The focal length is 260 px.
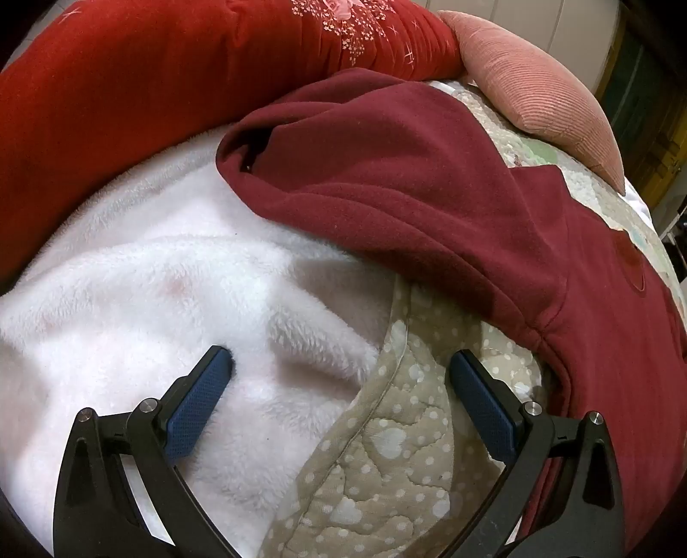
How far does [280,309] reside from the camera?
99 millimetres

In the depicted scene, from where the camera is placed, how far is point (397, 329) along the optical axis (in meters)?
0.10

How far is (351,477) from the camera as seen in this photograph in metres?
0.07

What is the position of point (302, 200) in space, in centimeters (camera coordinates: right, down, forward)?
(-1.7, -3.7, 11.8)

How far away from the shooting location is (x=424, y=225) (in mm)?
104

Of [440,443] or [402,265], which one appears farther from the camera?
[402,265]

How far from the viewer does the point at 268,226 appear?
13.2cm

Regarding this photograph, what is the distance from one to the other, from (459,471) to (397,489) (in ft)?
0.08

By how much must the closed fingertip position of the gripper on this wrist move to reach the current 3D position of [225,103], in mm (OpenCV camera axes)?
(-78, -156, 8)

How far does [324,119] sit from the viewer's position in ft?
0.40

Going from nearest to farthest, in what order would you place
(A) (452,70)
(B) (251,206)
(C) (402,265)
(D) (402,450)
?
(D) (402,450) < (C) (402,265) < (B) (251,206) < (A) (452,70)

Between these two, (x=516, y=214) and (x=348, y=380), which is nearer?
(x=348, y=380)

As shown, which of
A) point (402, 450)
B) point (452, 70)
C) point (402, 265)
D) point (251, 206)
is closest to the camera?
point (402, 450)

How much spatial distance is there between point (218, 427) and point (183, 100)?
0.17 meters

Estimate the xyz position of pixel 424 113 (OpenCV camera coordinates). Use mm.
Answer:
(47, -93, 121)

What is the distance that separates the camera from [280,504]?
0.201 ft

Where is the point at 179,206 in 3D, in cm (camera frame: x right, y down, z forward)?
(-9.7, -4.5, 13.6)

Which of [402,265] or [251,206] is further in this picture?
[251,206]

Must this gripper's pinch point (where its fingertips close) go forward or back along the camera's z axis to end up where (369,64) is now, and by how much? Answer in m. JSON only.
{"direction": "forward", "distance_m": 0.072}

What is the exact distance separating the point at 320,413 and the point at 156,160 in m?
0.18

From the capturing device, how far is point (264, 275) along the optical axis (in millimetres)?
105

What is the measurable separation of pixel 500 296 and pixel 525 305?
0.02 m

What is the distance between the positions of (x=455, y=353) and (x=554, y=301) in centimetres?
6.6

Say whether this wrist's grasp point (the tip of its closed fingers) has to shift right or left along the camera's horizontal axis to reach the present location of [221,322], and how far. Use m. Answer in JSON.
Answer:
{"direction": "left", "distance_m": 0.045}

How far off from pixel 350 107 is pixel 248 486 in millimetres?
177

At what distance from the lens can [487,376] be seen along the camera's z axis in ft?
0.26

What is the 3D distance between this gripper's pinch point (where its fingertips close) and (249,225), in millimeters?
79
